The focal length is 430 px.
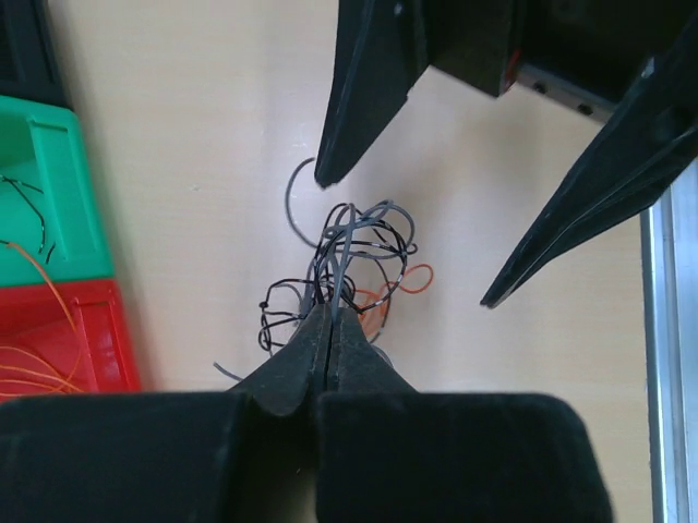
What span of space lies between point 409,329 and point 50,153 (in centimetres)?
25.9

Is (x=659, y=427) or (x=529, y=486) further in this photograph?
(x=659, y=427)

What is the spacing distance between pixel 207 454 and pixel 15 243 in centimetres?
34.6

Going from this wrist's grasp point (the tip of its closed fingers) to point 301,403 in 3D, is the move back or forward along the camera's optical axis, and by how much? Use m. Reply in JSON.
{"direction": "back", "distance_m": 0.082}

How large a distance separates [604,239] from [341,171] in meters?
0.229

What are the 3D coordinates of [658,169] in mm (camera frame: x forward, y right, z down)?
(136, 98, -32)

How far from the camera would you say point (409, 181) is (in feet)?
1.032

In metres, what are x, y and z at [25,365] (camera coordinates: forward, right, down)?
(0.284, -0.220, 0.066)

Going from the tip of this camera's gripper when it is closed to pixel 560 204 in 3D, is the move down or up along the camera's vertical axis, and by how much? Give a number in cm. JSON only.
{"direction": "up", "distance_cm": 3.6}

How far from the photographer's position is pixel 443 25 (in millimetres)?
176

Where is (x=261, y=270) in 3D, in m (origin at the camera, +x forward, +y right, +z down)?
(0.302, -0.064, 0.002)

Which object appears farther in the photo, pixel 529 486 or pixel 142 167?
pixel 142 167

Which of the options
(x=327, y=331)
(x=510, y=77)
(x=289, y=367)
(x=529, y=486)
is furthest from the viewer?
(x=510, y=77)

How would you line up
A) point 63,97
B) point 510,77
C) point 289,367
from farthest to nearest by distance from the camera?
point 63,97
point 510,77
point 289,367

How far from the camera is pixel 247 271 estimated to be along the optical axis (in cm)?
30.2

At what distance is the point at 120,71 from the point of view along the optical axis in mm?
320

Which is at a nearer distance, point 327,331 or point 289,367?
point 289,367

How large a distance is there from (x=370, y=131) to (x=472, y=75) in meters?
0.052

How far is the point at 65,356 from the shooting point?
28.6 centimetres

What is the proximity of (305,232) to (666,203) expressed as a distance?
10.63 inches

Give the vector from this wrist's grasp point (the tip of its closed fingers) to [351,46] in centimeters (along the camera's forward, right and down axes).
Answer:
(0.6, 0.6, -9.7)

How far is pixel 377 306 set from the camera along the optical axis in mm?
301

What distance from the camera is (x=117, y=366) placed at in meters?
0.260

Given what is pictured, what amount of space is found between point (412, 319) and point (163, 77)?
260mm

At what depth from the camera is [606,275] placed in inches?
12.18

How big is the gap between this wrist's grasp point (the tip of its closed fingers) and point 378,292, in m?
0.155

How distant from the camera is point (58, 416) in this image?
3.4 centimetres
